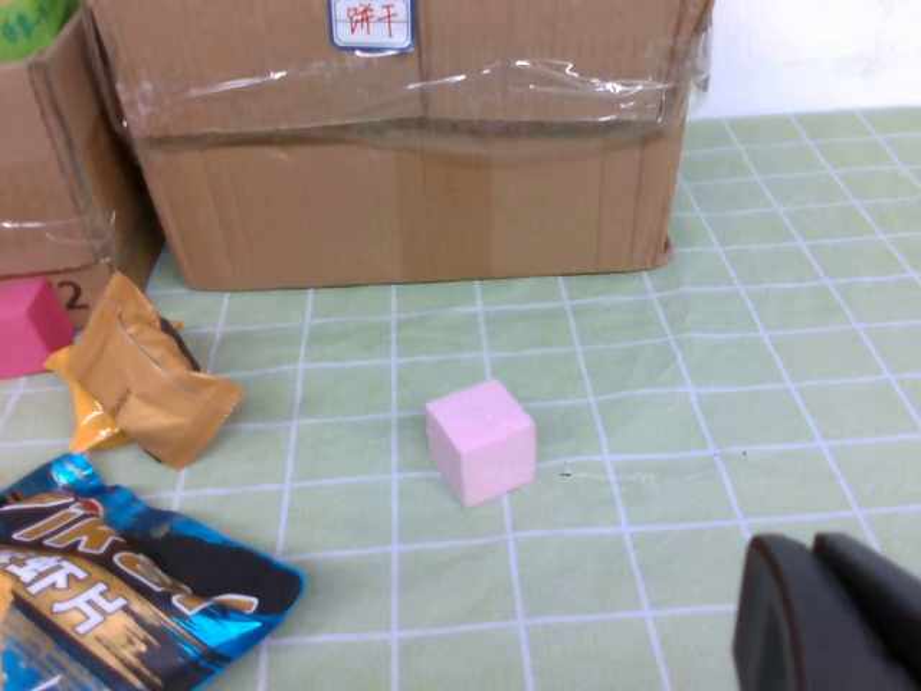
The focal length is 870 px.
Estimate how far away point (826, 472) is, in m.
0.40
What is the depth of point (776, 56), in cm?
65.1
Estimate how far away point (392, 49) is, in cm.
41.6
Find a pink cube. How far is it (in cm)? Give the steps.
Position in the image: (482, 439)
Endpoints: (463, 389), (503, 493)
Apparent span = √((503 − 463)² + (493 − 389)²) = 111 px
Real span ≈ 4.9 cm
Depth = focal length × real span ÷ apparent span = 870 × 4.9 ÷ 111 = 38.4 cm
